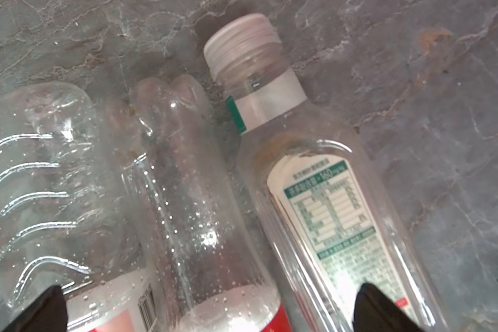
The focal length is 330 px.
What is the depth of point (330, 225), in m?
0.141
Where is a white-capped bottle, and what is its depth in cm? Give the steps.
Pixel: (333, 229)
Opposite edges: (260, 220), (371, 166)
Span in pixels = √((371 − 260)² + (220 − 166)²) = 123 px
Actual span ≈ 5.5 cm
Depth = focal length × actual span ÷ span in pixels = 330 × 5.5 ÷ 123 = 14.8 cm
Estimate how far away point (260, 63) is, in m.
0.166
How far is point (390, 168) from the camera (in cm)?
19.8
